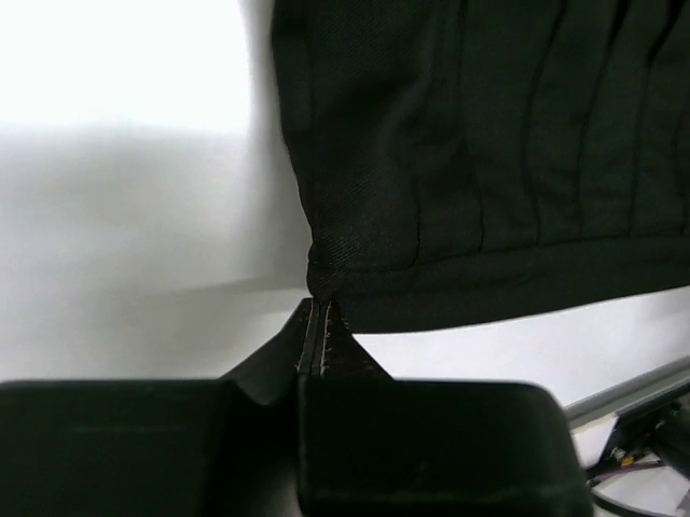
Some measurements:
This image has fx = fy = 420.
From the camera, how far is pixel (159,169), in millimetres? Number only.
152

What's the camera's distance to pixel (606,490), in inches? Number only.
19.9

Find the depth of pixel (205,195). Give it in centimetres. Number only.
16.3

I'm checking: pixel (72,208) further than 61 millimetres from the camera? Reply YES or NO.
YES

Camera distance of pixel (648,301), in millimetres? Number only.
352

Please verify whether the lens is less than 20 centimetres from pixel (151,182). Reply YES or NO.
YES

